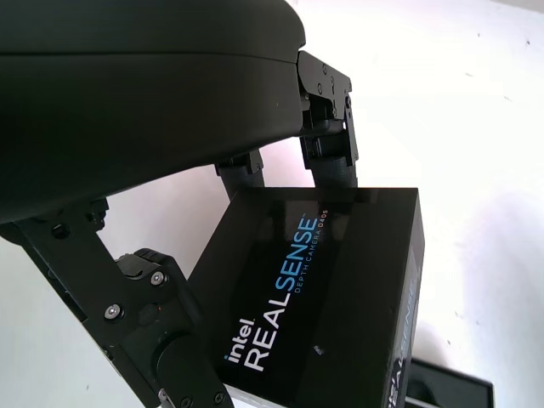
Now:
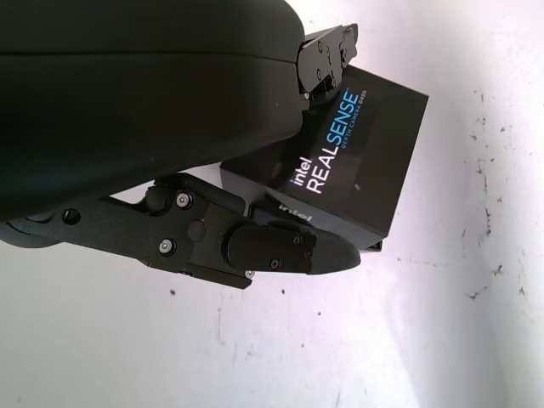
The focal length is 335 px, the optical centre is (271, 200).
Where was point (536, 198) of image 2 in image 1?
out of view
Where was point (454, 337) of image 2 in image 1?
out of view
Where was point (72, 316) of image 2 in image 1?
out of view
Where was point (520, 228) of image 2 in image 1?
out of view
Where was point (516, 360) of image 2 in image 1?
out of view
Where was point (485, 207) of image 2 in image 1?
out of view
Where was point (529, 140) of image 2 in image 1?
out of view
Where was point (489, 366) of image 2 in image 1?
out of view
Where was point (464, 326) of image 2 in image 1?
out of view
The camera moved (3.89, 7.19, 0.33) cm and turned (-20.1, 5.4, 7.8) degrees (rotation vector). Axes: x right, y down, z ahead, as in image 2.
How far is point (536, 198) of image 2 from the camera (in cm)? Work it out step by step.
In image 1: out of view, so can't triangulate
Depth ~ 19.4 cm
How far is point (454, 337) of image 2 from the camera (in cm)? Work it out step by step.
In image 1: out of view, so can't triangulate
Depth ~ 17.6 cm
